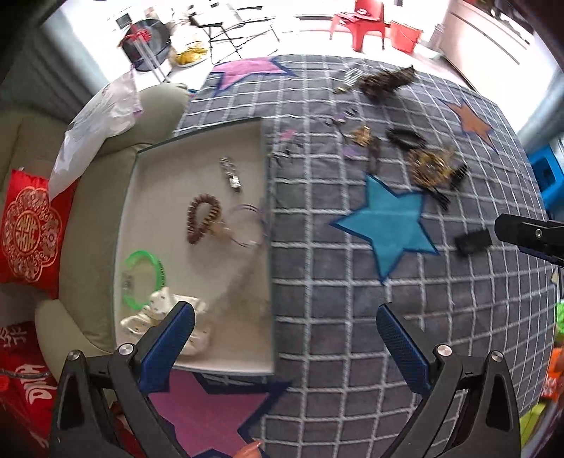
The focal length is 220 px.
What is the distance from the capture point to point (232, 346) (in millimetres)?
207

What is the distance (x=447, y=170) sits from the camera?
9.12 inches

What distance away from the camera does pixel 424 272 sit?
210 millimetres

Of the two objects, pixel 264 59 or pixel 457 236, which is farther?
pixel 264 59

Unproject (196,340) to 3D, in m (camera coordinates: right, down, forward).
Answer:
(-0.091, 0.104, 0.197)

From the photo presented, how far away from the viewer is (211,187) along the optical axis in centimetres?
26.2

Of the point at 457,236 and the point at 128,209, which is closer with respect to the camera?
the point at 457,236

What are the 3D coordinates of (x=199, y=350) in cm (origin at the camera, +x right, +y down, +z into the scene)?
(-9.1, 11.7, 19.8)

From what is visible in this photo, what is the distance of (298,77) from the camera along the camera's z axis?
1.061 ft

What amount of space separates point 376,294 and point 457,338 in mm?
133

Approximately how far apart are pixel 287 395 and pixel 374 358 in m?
0.101

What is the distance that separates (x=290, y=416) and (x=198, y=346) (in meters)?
0.129

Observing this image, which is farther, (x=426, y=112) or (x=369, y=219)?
(x=426, y=112)

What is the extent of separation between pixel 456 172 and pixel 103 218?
701 millimetres

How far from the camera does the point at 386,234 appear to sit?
0.749 feet

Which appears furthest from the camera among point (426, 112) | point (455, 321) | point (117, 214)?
point (117, 214)

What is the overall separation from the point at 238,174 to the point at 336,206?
0.128m

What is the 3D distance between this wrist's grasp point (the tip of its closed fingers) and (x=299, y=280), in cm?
9.5

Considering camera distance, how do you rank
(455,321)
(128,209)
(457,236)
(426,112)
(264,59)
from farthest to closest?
(264,59) → (426,112) → (128,209) → (457,236) → (455,321)

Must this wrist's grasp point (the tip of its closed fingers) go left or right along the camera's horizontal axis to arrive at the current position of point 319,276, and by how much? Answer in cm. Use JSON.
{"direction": "right", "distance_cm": 3.7}

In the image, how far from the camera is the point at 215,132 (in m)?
0.264

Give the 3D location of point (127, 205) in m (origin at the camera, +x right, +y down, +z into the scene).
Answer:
(-0.228, -0.051, 0.253)

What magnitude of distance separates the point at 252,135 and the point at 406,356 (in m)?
0.290

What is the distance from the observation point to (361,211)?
0.239 meters

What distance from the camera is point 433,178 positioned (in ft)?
0.777

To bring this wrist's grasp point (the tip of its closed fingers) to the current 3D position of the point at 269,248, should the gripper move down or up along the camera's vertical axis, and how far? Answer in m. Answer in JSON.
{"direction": "up", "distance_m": 0.026}

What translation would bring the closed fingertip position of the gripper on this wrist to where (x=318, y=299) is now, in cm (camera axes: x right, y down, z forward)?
(3.5, 2.5, 8.6)
